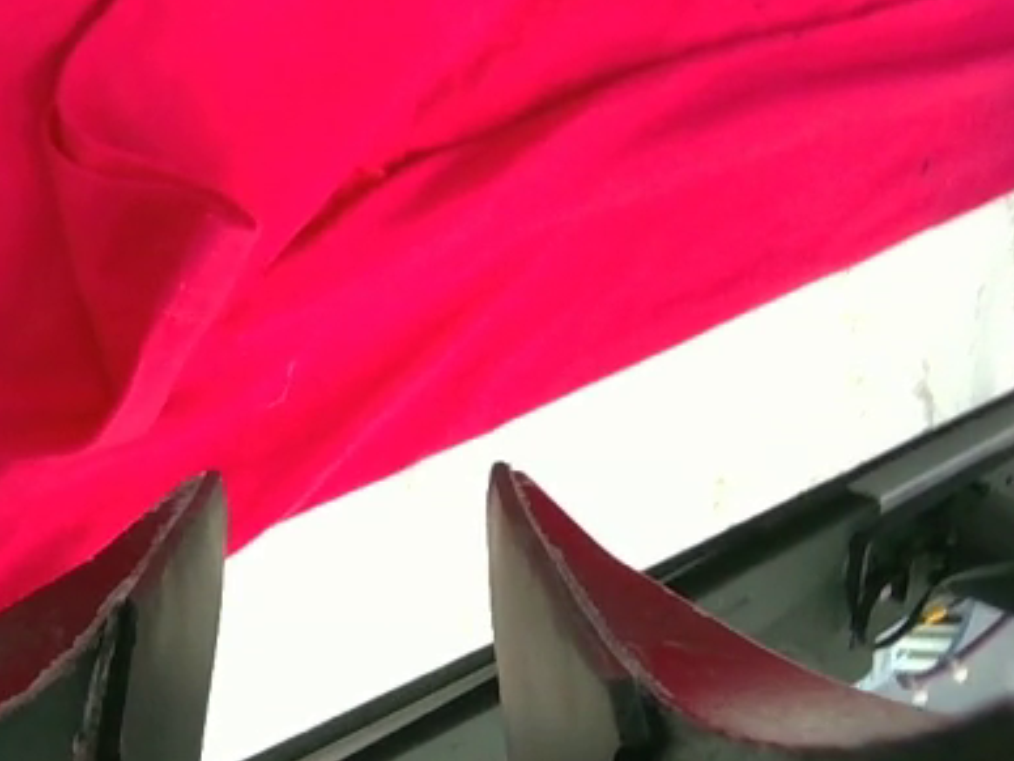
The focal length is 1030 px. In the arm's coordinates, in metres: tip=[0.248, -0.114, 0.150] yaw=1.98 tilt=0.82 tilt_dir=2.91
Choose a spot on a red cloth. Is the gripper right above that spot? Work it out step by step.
Red cloth: at (61, 126)
Spot straight below the gripper: (122, 353)
Offset right in the image ≈ -0.001 m
Offset up in the image ≈ 0.048 m
Image right, in the arm's axes = (cos(yaw), sin(yaw)) = (cos(1.98), sin(1.98)) = (-0.398, 0.917)
Image up, in the arm's axes = (-sin(yaw), cos(yaw)) = (-0.917, -0.398)
Move = offset right × image right + offset up × image up = -0.001 × (-0.398, 0.917) + 0.048 × (-0.917, -0.398) = (-0.044, -0.020) m
Target = tip + move = (0.248, -0.114) + (-0.044, -0.020) = (0.204, -0.134) m
Distance to move = √((-0.044)² + (-0.020)²) = 0.048 m
Lined up (within 0.02 m)? 0.048 ≥ 0.02, so no
